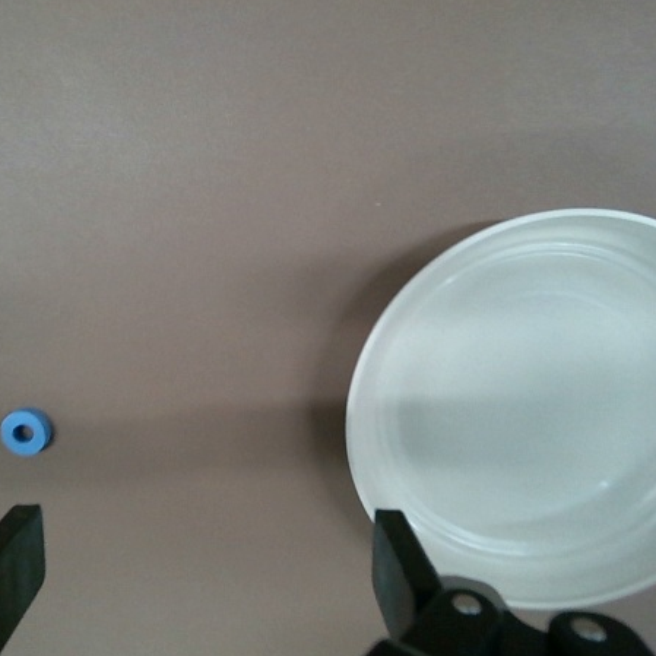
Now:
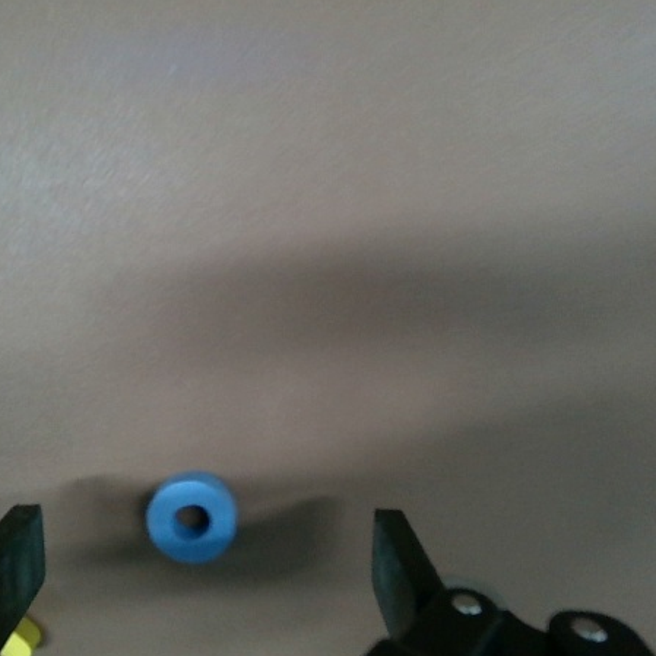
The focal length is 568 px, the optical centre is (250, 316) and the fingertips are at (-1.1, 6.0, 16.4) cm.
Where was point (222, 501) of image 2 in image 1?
[38, 426]
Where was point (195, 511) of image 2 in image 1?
[26, 429]
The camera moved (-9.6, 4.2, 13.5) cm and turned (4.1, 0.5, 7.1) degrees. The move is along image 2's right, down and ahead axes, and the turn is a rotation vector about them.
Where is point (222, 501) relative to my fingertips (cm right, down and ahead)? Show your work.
In image 1: (38, 426)
Lens distortion: small
Corrected for the turn = (38, 426) rotated by (-4.1, -0.5, -7.1) degrees = (47, 496)
Disparity in x = 47 − 222 = -175 px
Pixels from centre = 47 − 250 = -203 px
Depth = (focal length × move right − pixels from centre × move ahead) ÷ disparity = (568 × (-9.6) − (-203) × 13.5) ÷ (-175) = (-5452.8 − (-2740.5)) ÷ (-175) = -2712.3 ÷ (-175) = 15.5 cm
Right of the camera = (x − centre x) × depth ÷ focal length = (222 − 250) × 15.5 ÷ 568 = -0.8 cm
Down from the camera = (y − centre y) × depth ÷ focal length = (501 − 316) × 15.5 ÷ 568 = 5.0 cm
Offset = (right, down, depth) − fingertips = (-0.8, 5.0, 15.5) − (-1.1, 6.0, 16.4) = (0.3, -1.0, -0.9) cm
Would closing now pinch that exact spot? yes
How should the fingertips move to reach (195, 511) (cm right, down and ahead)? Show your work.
In image 1: (26, 429)
Lens distortion: small
Corrected for the turn = (26, 429) rotated by (-4.1, -0.5, -7.1) degrees = (35, 500)
Disparity in x = 35 − 195 = -160 px
Pixels from centre = 35 − 250 = -215 px
Depth = (focal length × move right − pixels from centre × move ahead) ÷ disparity = (568 × (-9.6) − (-215) × 13.5) ÷ (-160) = (-5452.8 − (-2902.5)) ÷ (-160) = -2550.3 ÷ (-160) = 15.9 cm
Right of the camera = (x − centre x) × depth ÷ focal length = (195 − 250) × 15.9 ÷ 568 = -1.5 cm
Down from the camera = (y − centre y) × depth ÷ focal length = (511 − 316) × 15.9 ÷ 568 = 5.5 cm
Offset = (right, down, depth) − fingertips = (-1.5, 5.5, 15.9) − (-1.1, 6.0, 16.4) = (-0.4, -0.5, -0.5) cm
Would closing now pinch that exact spot? yes
